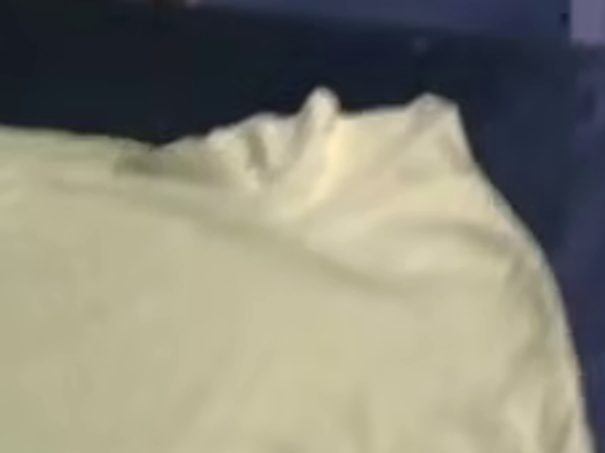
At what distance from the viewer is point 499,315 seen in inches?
16.14

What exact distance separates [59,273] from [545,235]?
0.26 metres

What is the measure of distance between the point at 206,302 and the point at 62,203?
13.5 cm

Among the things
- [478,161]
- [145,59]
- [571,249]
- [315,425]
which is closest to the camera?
[315,425]

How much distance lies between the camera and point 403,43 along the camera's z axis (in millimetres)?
660

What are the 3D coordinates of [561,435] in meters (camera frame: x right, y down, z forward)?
(0.107, 0.086, 0.345)

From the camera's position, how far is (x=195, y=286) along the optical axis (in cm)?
45.6

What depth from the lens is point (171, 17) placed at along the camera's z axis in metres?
0.75

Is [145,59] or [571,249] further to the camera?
[145,59]

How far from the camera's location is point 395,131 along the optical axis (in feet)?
1.82

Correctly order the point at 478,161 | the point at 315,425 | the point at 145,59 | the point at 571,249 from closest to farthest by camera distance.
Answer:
the point at 315,425
the point at 571,249
the point at 478,161
the point at 145,59

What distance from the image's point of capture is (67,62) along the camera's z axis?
2.311ft

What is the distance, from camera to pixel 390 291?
435 mm

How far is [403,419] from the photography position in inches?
14.40

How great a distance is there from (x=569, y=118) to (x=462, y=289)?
0.18 metres

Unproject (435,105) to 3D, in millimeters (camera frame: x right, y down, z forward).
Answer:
(89, -78, 578)

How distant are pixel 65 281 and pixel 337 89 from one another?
24.2 cm

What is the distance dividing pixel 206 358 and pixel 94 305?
7.7cm

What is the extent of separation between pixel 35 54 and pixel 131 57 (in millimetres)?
80

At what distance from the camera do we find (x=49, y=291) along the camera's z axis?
1.537ft

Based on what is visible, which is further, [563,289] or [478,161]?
[478,161]

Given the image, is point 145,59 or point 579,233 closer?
point 579,233

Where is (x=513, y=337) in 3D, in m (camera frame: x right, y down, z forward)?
(0.098, 0.051, 0.397)
